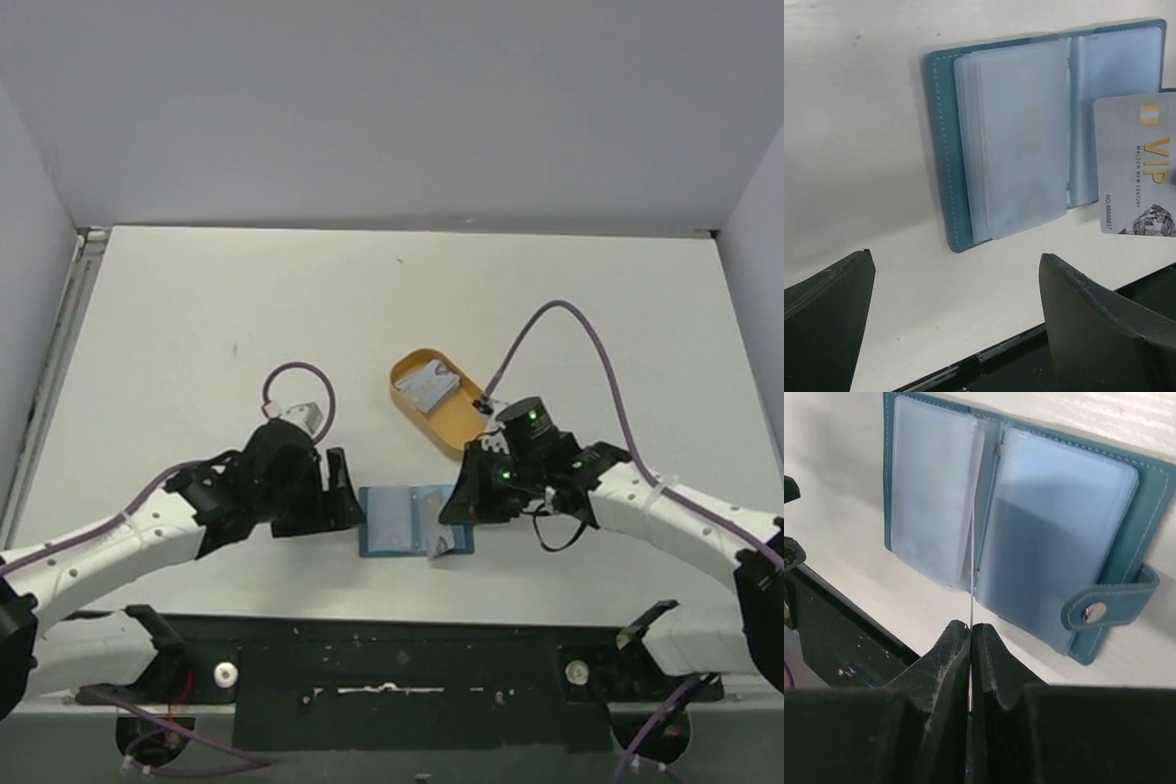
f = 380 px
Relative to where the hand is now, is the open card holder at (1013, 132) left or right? right
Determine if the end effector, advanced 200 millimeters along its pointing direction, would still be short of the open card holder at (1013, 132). No
